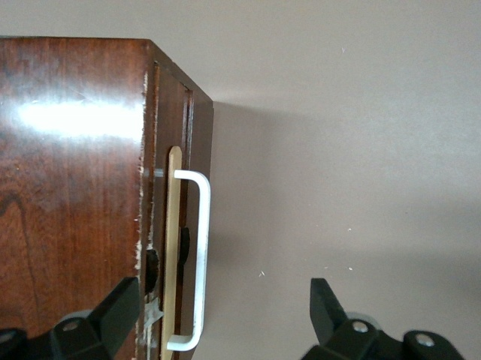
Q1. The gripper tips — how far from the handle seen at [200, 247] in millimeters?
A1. Roughly 99 mm

